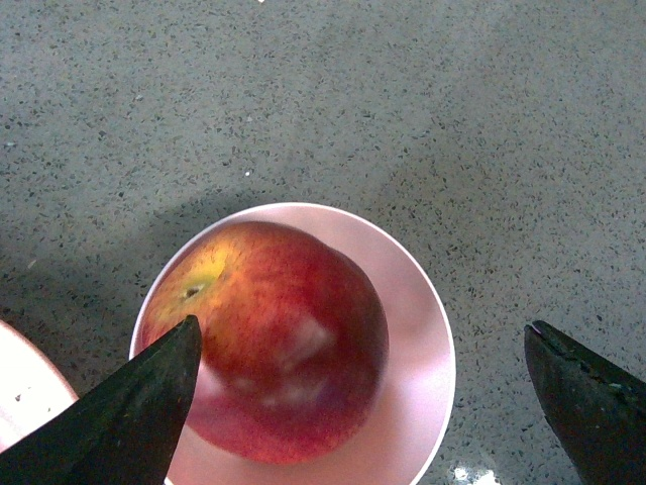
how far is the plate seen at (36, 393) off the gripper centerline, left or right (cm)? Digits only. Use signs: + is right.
-11.7
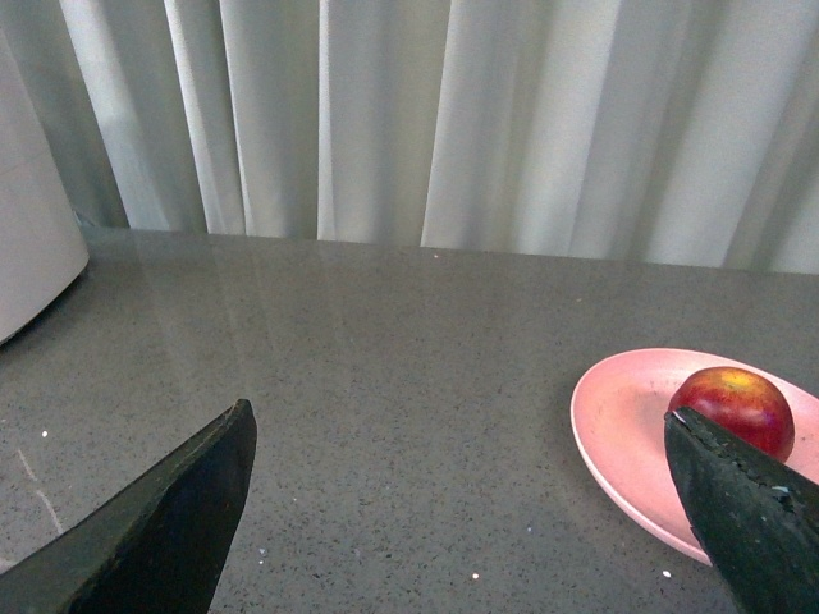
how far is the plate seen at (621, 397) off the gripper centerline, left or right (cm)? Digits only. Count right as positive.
18.5
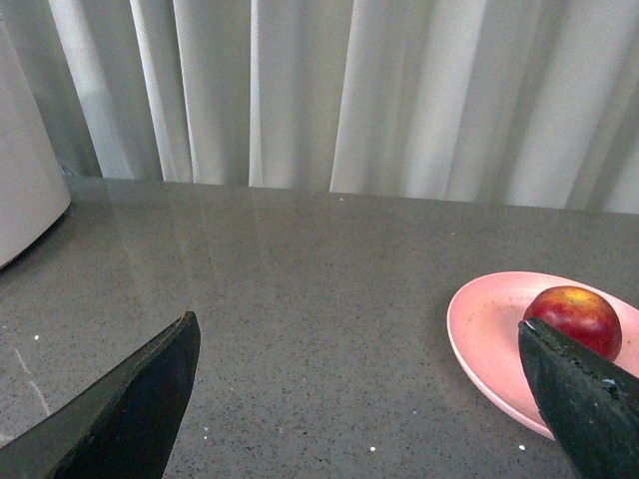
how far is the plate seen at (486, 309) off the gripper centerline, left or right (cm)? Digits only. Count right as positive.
18.8
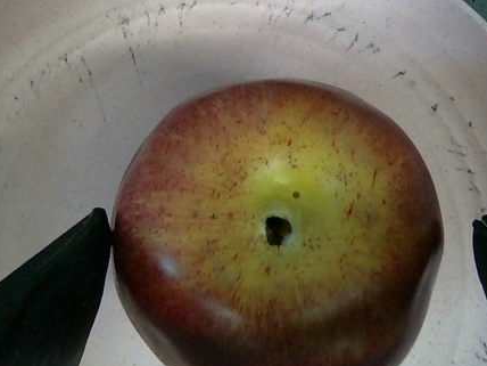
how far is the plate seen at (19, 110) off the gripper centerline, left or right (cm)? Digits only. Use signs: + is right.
-8.5
